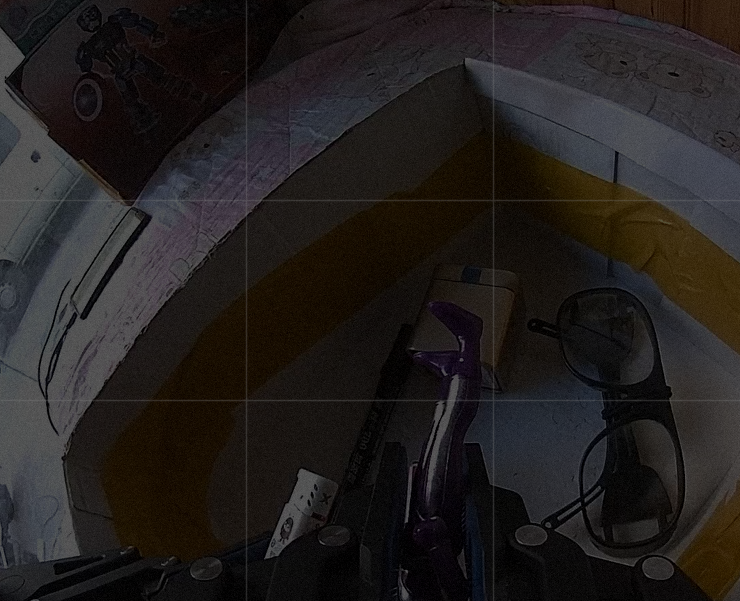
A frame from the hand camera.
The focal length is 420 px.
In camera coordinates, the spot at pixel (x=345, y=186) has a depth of 0.199 m.
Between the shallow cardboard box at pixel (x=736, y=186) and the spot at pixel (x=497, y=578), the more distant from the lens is the shallow cardboard box at pixel (x=736, y=186).
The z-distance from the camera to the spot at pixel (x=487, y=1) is 0.477 m.
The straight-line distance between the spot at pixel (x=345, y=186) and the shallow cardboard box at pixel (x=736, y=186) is 0.170 m.
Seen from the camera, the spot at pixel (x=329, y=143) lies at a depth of 0.181 m.
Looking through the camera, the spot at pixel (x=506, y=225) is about 0.260 m away.
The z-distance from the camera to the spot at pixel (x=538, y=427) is 0.196 m.
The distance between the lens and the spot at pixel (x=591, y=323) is 0.205 m.
